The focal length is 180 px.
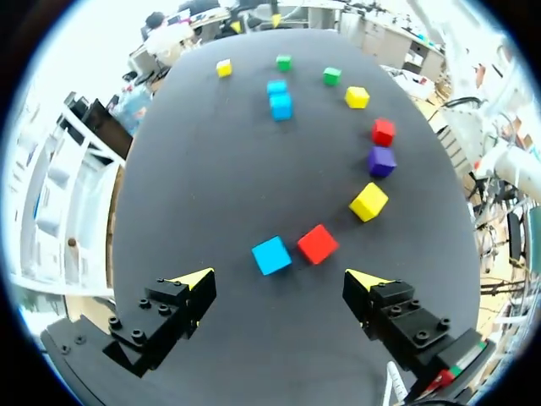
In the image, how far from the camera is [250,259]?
7.84 inches

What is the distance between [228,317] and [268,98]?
35.5cm

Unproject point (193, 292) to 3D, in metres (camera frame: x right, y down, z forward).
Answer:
(-0.043, 0.043, 0.076)

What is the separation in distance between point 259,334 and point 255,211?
5.98 inches

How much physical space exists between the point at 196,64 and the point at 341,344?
2.449 ft

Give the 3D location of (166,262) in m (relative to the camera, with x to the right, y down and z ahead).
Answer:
(-0.152, 0.076, 0.200)

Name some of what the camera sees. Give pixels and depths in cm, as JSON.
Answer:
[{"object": "blue cube", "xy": [272, 255], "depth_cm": 17.2}]

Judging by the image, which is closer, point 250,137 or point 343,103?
point 250,137

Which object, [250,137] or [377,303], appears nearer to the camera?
[377,303]

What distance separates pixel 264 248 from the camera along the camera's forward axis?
6.90 inches

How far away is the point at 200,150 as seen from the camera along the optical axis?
0.256m

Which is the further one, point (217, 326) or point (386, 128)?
point (386, 128)

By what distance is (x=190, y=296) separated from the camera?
0.072 m

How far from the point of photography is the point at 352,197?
21.8cm

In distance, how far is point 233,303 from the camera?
18.2cm

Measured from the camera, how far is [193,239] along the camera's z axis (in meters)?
0.209

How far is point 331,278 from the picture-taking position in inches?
7.36

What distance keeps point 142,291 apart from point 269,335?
194mm
